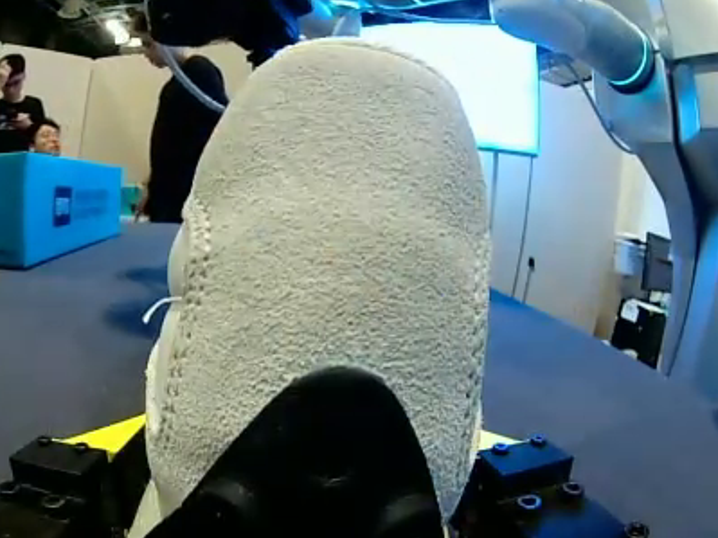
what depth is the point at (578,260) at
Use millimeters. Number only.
2446
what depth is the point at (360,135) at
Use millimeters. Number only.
86
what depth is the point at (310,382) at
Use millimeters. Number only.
70
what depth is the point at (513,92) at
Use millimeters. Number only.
1494
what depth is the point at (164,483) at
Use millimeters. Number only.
71
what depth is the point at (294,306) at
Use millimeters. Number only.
77
